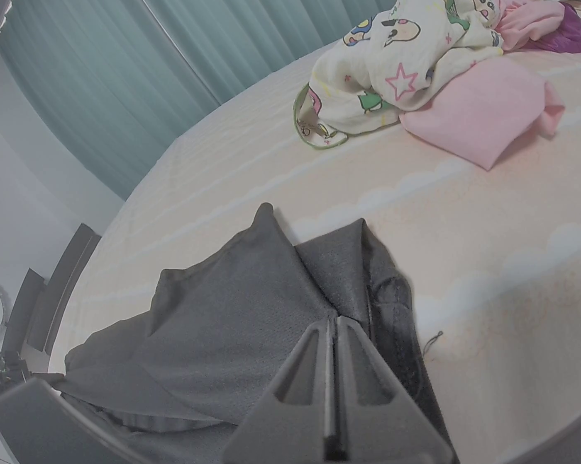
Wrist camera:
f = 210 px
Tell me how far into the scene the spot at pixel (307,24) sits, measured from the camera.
91.1 cm.
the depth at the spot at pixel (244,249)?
16.3 cm.
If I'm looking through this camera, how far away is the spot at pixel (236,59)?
109.4 cm.
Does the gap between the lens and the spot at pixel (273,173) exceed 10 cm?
Yep.
